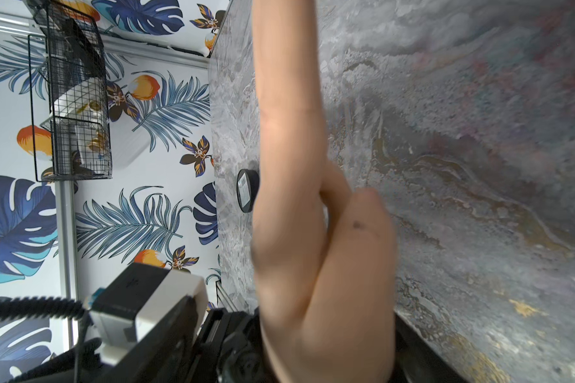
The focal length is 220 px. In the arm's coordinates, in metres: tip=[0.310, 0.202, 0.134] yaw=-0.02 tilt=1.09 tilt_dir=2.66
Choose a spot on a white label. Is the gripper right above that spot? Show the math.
White label: at (243, 184)
Spot straight below the gripper: (433, 255)
Offset right in the picture ≈ -0.333 m
Offset up in the picture ≈ 0.031 m
Picture right, in the arm's axes = (cos(yaw), sin(yaw)) = (cos(-0.02), sin(-0.02)) = (1.000, -0.020)
Picture up, in the arm's axes = (-sin(yaw), cos(yaw)) = (0.020, 1.000)
Move = offset right × picture right + offset up × picture up = -0.333 × (1.000, -0.020) + 0.031 × (0.020, 1.000) = (-0.332, 0.038) m
Target = tip + move = (0.310, 0.202) + (-0.332, 0.038) = (-0.022, 0.240) m
Distance to move = √((-0.332)² + 0.038²) = 0.334 m
Lined up (within 0.02 m)? 0.334 ≥ 0.02, so no
